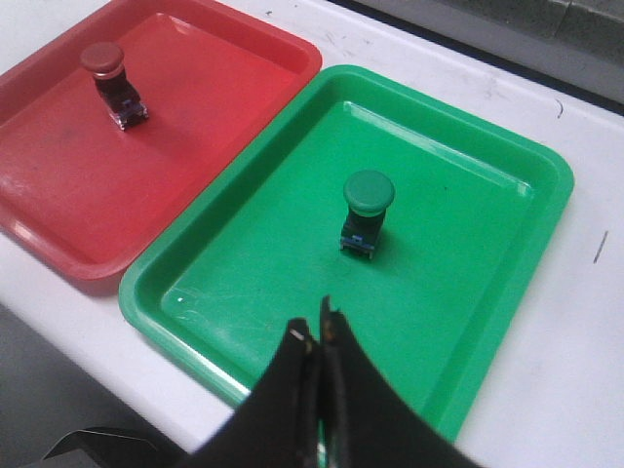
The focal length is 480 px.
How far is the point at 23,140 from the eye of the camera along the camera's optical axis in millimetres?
471

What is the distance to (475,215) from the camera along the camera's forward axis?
428 mm

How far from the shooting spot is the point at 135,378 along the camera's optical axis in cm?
35.4

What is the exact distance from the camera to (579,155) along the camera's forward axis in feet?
1.537

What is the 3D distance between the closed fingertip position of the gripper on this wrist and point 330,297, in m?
0.271

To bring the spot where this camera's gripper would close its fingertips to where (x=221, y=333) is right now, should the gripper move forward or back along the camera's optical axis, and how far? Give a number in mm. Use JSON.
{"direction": "forward", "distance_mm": 255}

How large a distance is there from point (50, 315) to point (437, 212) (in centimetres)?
33.2

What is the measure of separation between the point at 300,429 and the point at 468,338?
12.41 inches

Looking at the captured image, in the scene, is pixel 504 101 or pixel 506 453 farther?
pixel 504 101

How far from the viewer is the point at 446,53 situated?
21.66 inches

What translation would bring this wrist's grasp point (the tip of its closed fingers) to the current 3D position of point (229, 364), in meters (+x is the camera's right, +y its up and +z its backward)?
(-0.062, -0.073, -0.240)

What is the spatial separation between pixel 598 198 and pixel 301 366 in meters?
0.443

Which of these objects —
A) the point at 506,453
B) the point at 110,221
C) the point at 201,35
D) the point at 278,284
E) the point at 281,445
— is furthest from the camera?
the point at 201,35

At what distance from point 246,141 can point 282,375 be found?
1.210 feet

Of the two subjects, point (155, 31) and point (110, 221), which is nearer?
point (110, 221)

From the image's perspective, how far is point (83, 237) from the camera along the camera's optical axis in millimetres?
414

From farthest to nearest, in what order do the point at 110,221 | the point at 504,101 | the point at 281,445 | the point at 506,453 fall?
1. the point at 504,101
2. the point at 110,221
3. the point at 506,453
4. the point at 281,445

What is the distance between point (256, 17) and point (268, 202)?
10.74 inches

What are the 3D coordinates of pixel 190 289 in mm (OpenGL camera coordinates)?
(-96, -54, -390)

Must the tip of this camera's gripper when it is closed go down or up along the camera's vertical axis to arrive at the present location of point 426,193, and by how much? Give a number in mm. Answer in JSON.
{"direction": "up", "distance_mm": 59}

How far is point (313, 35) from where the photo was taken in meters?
0.565

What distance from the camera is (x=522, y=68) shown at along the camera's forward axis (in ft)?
1.766

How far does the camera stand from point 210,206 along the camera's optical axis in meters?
0.404

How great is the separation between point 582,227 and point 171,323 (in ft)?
1.170

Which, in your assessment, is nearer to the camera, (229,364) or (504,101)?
(229,364)

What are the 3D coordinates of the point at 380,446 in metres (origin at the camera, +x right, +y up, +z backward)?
(0.009, -0.030, -0.064)

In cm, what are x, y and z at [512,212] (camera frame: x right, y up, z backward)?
(18.1, 0.9, -43.1)
